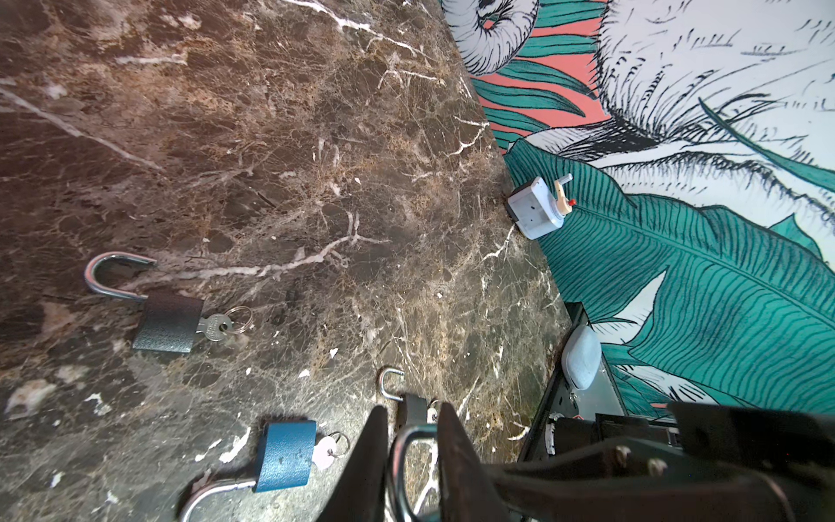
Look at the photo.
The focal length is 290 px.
How far is the shackle at 394,456 from the end effector fingertips?
1.1 centimeters.

How much more forward travel do the fingers need to be level with the key at 215,327?
9.4 centimeters.

Is the key at 215,327 positioned to the left or right of the gripper in this frame?
Left.

